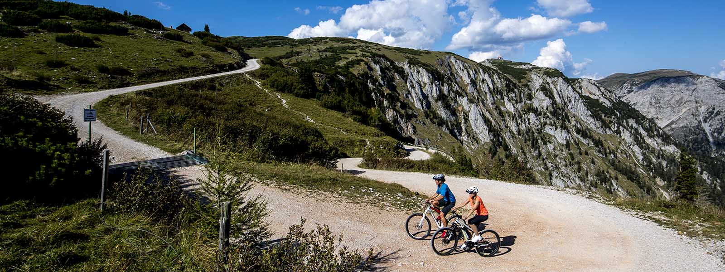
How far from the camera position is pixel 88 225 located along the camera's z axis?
263 inches

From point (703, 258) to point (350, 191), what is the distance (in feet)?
37.5

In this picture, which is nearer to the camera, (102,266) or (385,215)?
(102,266)

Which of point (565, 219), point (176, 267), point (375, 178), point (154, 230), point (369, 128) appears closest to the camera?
point (176, 267)

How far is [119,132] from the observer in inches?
776

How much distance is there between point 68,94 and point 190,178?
24.6 metres

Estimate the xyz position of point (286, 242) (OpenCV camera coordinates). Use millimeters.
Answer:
(-1307, 1827, 5555)

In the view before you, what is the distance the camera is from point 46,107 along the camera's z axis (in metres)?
10.8

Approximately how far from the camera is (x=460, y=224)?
29.2 feet

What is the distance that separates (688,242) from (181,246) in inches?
578

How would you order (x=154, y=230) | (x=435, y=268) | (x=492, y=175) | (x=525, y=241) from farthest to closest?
1. (x=492, y=175)
2. (x=525, y=241)
3. (x=435, y=268)
4. (x=154, y=230)

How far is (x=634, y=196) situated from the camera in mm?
19859

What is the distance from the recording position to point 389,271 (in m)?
7.63

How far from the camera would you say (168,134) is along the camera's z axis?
19625 mm

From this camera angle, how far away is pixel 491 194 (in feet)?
54.5

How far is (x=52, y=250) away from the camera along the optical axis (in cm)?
544

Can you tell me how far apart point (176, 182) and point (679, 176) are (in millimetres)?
62598

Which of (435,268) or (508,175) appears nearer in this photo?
(435,268)

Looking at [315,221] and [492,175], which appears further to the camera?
[492,175]

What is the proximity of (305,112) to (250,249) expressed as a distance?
121 feet

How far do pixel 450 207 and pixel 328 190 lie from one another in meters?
5.77

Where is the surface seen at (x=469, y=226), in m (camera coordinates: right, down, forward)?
(2.94, 2.49, 8.95)

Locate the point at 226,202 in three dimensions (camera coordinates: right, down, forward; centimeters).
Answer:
(-201, 98, 481)
